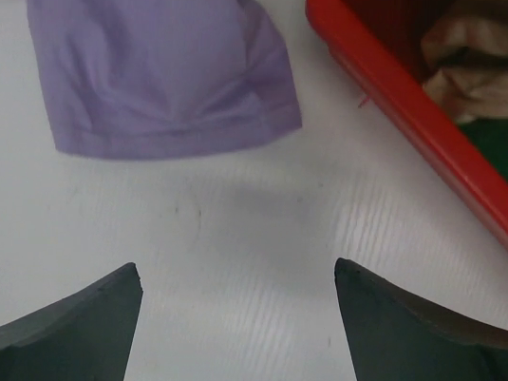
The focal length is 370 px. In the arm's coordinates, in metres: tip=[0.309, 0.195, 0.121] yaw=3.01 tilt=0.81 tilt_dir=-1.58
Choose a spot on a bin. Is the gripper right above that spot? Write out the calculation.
Bin: at (359, 30)
Going straight down, the gripper lands at: (261, 239)
Error right in the image ≈ 0.051 m
Error up in the image ≈ 0.103 m
Image right, in the arm's axes = (cos(yaw), sin(yaw)) = (cos(3.01), sin(3.01)) = (-0.991, 0.131)
Image up, in the arm's axes = (-sin(yaw), cos(yaw)) = (-0.131, -0.991)
Move = error right × image right + error up × image up = 0.051 × (-0.991, 0.131) + 0.103 × (-0.131, -0.991) = (-0.064, -0.095) m
Goal = tip + move = (0.309, 0.195) + (-0.064, -0.095) = (0.245, 0.100) m
Length of the move = √((-0.064)² + (-0.095)²) = 0.115 m
Lined up (within 0.02 m)? 0.115 ≥ 0.02, so no
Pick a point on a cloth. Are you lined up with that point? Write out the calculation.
Cloth: at (150, 74)
Going straight down, the gripper lands at: (261, 239)
Error right in the image ≈ -0.071 m
Error up in the image ≈ 0.111 m
Image right, in the arm's axes = (cos(yaw), sin(yaw)) = (cos(3.01), sin(3.01)) = (-0.991, 0.131)
Image up, in the arm's axes = (-sin(yaw), cos(yaw)) = (-0.131, -0.991)
Move = error right × image right + error up × image up = -0.071 × (-0.991, 0.131) + 0.111 × (-0.131, -0.991) = (0.056, -0.119) m
Goal = tip + move = (0.309, 0.195) + (0.056, -0.119) = (0.365, 0.076) m
Length of the move = √(0.056² + (-0.119)²) = 0.132 m
Lined up (within 0.02 m)? 0.132 ≥ 0.02, so no
